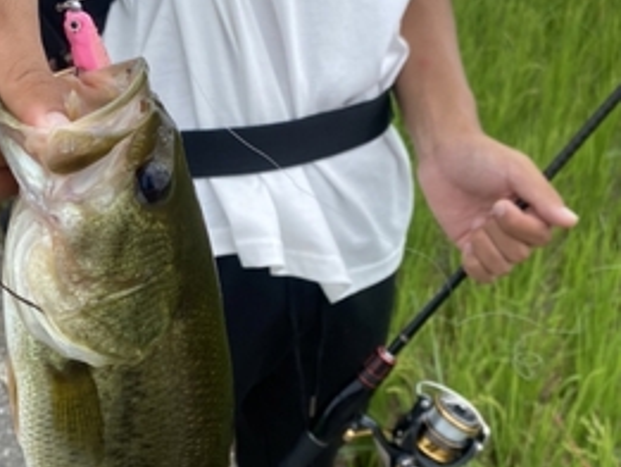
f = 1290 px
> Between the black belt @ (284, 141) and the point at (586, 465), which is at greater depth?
The point at (586, 465).
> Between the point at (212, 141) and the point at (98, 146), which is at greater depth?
The point at (212, 141).
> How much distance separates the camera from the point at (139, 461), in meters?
1.008 metres.
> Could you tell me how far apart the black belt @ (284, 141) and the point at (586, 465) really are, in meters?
0.701 metres.
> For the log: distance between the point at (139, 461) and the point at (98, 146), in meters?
0.271 metres.
